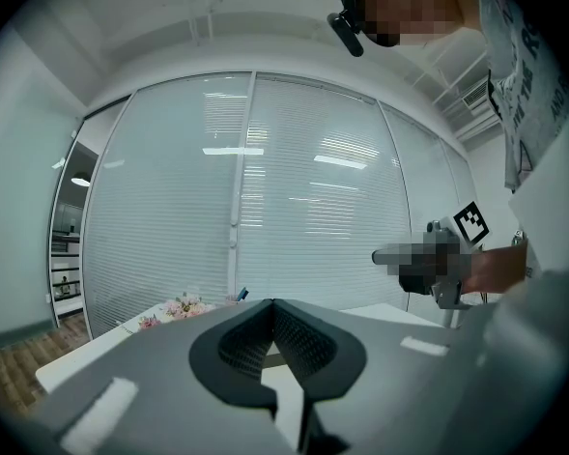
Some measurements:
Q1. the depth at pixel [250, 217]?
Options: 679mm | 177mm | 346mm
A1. 679mm

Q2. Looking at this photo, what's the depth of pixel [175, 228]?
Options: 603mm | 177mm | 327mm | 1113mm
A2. 603mm

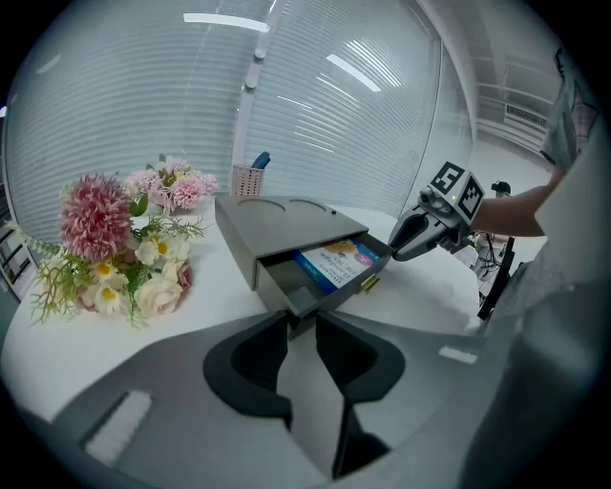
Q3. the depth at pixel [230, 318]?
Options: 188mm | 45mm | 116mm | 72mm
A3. 116mm

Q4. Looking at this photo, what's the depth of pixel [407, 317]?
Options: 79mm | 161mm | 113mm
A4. 161mm

